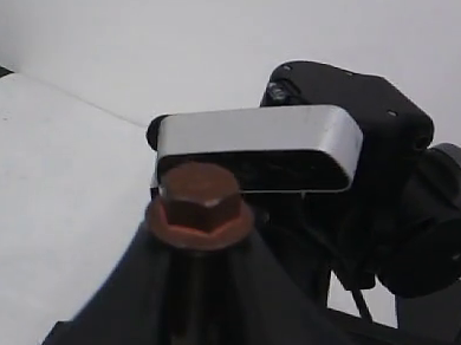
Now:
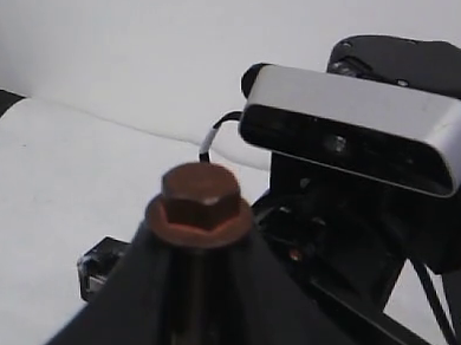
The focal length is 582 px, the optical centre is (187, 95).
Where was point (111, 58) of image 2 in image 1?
[101, 44]
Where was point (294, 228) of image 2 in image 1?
hidden
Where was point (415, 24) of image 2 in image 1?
[399, 46]
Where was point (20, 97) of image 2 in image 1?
[8, 71]
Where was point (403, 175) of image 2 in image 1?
moved
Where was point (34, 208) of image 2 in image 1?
[8, 182]
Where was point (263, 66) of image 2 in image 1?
moved
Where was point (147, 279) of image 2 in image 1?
on the gripper
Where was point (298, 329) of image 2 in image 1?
on the gripper
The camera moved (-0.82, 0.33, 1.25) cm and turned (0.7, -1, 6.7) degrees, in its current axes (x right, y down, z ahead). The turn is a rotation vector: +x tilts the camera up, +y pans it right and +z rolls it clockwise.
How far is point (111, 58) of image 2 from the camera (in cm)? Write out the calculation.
Same point in image 1: (101, 44)
Lens distortion: small
Without the rotation = (101, 44) rotated by (-0.7, 1, -6.7) degrees = (106, 61)
Parallax in x = 106 − 111 = -5 px, too small to triangulate
Estimated depth ≈ 76.2 cm
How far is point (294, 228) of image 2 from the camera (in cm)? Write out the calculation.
Same point in image 1: hidden, so can't triangulate
Estimated depth ≈ 21.0 cm
